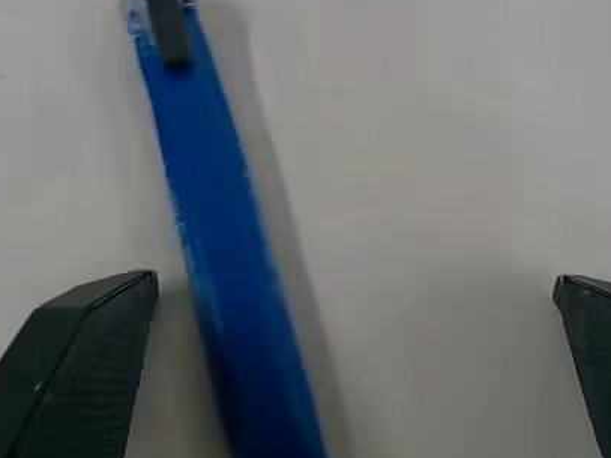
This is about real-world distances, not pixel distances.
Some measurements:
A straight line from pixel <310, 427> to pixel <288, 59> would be 7.7 cm long.
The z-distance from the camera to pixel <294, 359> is 9.7 cm.
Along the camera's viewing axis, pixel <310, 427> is 9.3 cm out.
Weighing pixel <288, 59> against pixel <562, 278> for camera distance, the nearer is pixel <562, 278>.
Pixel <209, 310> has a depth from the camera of 9.9 cm.
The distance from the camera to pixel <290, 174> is 11.8 cm.
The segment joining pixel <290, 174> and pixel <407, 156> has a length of 2.4 cm.
